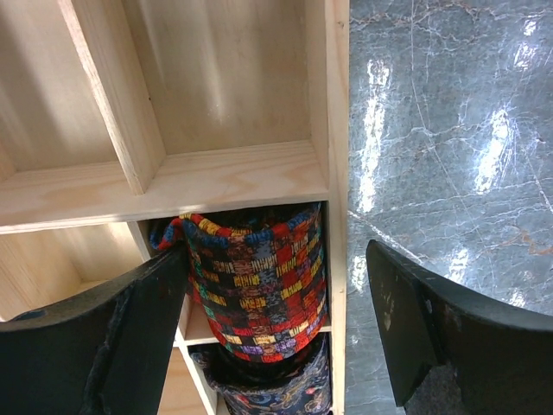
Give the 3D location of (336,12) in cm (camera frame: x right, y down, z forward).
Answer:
(1.5, -5.3, 9.2)

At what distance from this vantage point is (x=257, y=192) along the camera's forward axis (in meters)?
0.126

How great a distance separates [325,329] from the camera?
0.162 meters

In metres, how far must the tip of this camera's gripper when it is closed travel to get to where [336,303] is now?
0.036

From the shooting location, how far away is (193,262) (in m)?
0.131

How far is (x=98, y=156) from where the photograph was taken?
163 millimetres

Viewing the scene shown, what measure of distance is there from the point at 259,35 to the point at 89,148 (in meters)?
0.095

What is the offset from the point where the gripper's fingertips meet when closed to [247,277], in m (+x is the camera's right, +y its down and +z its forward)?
(-0.010, 0.006, -0.029)

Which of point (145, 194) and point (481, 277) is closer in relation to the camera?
point (145, 194)

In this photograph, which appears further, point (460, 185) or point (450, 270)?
point (450, 270)

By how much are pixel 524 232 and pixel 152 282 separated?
21.4cm

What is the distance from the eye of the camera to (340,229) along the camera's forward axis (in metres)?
0.131

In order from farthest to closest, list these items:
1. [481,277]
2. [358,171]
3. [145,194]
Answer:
1. [481,277]
2. [358,171]
3. [145,194]

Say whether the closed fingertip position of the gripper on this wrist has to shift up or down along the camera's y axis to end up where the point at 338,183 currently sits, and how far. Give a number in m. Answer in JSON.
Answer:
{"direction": "up", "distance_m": 0.027}

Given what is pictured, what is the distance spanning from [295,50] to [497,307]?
0.394ft

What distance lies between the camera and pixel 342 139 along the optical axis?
112 mm

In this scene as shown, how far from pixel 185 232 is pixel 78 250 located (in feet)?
0.347

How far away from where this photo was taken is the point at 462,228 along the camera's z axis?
0.202 metres

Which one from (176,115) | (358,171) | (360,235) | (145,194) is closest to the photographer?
(145,194)

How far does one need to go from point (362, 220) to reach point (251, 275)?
0.096m

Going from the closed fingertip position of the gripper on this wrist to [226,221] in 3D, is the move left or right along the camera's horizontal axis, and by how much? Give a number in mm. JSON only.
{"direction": "left", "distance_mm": 18}

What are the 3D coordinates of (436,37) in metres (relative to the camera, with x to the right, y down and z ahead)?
(0.067, -0.074, 0.146)

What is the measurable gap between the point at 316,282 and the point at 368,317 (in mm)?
124

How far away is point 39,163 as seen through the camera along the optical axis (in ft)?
0.535

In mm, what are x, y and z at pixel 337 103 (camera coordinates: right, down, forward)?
(17, -33, 105)

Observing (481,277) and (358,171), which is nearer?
(358,171)

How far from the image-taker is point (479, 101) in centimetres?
16.1
